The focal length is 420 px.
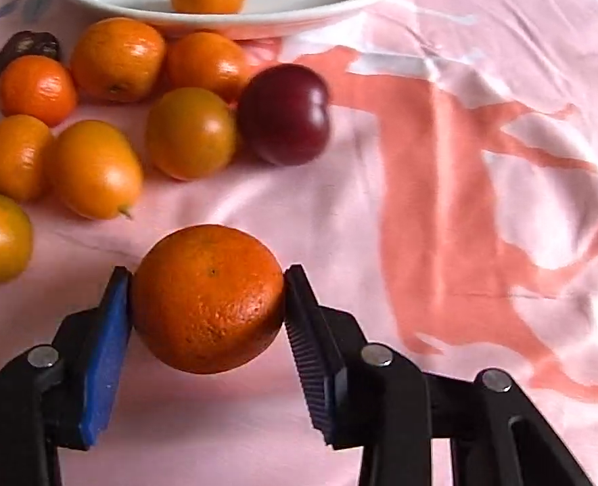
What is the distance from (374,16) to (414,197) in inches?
5.02

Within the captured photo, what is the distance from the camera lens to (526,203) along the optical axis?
0.565 ft

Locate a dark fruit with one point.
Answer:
(28, 47)

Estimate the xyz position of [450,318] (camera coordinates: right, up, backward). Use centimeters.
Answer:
(5.8, -3.0, -14.9)

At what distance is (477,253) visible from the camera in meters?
0.161

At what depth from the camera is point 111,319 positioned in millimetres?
89

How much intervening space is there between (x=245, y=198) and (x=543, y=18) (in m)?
0.272

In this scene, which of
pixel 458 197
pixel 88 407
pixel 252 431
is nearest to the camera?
pixel 88 407

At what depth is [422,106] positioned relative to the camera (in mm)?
191

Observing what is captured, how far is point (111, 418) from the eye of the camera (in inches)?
4.61

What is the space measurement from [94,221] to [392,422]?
13.5 centimetres

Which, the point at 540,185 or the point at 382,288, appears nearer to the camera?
the point at 382,288

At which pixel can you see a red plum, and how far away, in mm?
(285, 113), 146 mm

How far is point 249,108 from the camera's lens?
0.149m

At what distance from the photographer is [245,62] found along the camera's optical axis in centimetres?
17.0

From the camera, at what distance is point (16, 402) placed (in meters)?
0.057

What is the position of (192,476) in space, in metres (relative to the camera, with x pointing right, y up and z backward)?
(-0.028, -0.073, -0.111)

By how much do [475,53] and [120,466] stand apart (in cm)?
26.4

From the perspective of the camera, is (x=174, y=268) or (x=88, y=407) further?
(x=174, y=268)
